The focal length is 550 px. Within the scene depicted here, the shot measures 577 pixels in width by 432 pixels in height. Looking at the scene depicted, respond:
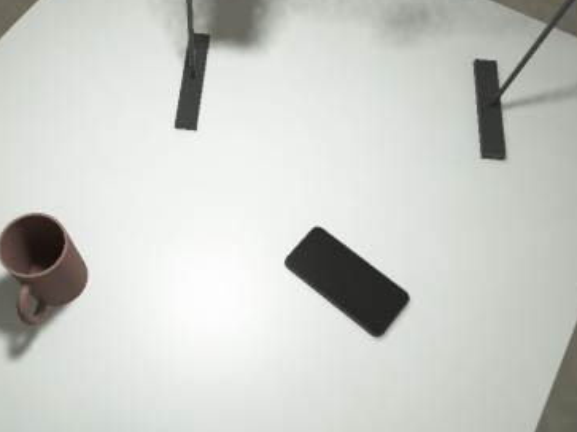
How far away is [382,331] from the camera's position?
0.647 meters

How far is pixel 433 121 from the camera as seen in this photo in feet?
2.616

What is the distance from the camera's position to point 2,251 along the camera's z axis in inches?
21.29

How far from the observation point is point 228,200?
70.5cm

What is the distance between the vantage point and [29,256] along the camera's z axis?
2.009 feet

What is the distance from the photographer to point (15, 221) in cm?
54.9

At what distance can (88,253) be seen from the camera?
0.649m

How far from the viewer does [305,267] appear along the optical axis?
66.9 centimetres

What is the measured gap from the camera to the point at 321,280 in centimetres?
66.5
